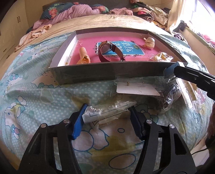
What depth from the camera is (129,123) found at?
10.4cm

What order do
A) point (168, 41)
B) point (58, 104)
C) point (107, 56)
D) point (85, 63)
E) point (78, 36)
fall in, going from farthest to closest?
point (168, 41) → point (78, 36) → point (107, 56) → point (85, 63) → point (58, 104)

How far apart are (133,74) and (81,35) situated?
24.6 centimetres

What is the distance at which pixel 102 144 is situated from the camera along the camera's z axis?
0.281ft

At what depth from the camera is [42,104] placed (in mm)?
107

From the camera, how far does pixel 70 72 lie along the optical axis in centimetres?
11.3

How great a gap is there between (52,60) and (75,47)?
12.1 cm

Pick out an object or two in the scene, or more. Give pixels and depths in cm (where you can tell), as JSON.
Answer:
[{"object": "clear packet", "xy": [107, 111]}, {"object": "watch", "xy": [106, 48], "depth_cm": 17.4}, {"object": "box", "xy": [86, 73], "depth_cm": 12.0}, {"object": "bed sheet", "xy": [33, 93]}]

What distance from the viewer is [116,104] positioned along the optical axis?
0.10 meters

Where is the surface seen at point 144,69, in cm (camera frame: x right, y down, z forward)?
(6.2, -2.7, 12.6)

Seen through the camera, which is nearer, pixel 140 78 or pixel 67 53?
pixel 140 78

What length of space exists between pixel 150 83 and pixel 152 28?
680 mm

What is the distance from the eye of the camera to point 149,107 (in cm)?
11.8

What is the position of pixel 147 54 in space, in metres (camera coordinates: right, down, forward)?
(0.110, -0.085, 0.194)

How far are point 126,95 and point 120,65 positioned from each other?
0.04 metres

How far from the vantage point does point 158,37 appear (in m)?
0.23

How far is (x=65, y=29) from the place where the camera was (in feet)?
1.33

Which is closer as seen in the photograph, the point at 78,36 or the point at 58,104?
the point at 58,104
